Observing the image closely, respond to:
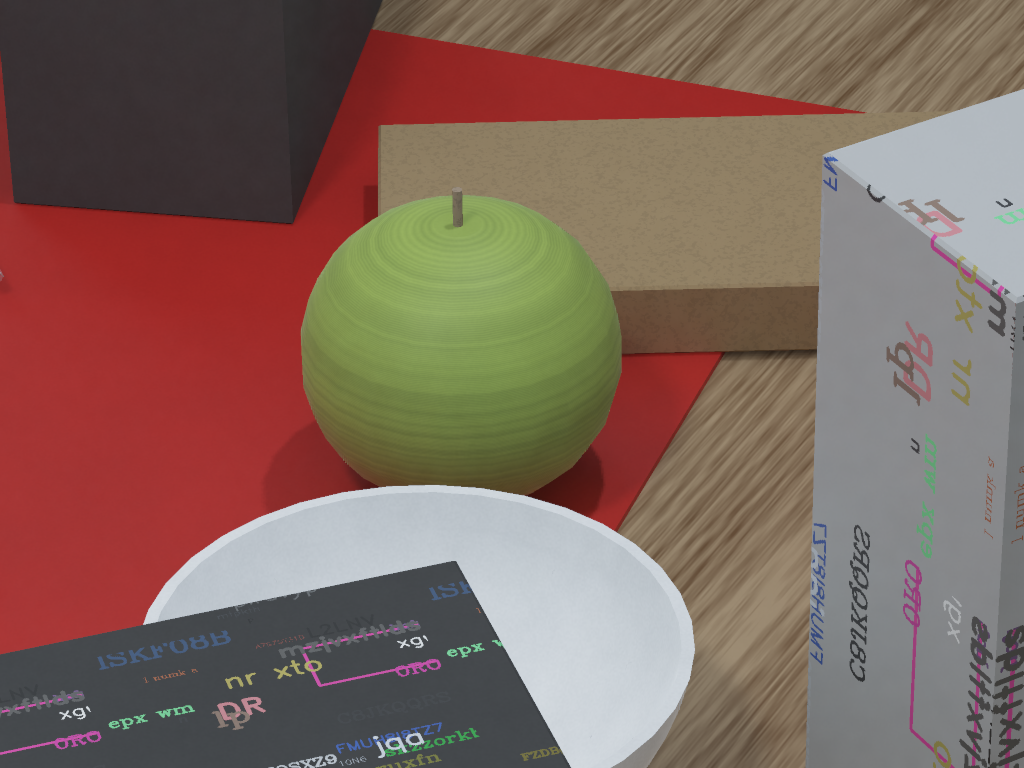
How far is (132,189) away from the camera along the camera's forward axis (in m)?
1.25

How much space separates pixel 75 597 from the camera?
3.610ft

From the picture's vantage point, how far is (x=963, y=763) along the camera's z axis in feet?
3.07

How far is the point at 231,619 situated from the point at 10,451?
397 millimetres

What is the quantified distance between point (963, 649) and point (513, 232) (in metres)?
0.22

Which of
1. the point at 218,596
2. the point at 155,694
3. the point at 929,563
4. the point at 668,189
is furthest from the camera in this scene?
the point at 668,189

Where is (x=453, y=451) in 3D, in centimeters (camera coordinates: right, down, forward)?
(-1.4, 1.7, 109.0)

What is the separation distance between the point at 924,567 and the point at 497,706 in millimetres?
202

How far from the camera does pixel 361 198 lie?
1.26 metres

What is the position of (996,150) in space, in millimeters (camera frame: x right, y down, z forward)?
(100, -48, 911)

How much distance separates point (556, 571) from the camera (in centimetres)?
105.5

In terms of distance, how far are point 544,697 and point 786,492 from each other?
0.12 m

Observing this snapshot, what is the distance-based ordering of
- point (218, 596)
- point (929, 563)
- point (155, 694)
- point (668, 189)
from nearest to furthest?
point (155, 694)
point (929, 563)
point (218, 596)
point (668, 189)

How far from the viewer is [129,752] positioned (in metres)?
0.74

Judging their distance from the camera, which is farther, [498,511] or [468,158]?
[468,158]

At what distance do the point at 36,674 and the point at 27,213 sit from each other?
1.685ft

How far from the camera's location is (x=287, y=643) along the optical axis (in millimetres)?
761

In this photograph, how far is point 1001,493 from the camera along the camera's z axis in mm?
889

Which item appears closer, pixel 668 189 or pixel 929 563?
pixel 929 563

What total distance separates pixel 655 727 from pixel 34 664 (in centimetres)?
25.4

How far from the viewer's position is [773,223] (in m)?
1.20

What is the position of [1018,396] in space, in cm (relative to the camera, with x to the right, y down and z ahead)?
(10.1, 0.2, 87.6)

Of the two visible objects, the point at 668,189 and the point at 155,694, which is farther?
the point at 668,189
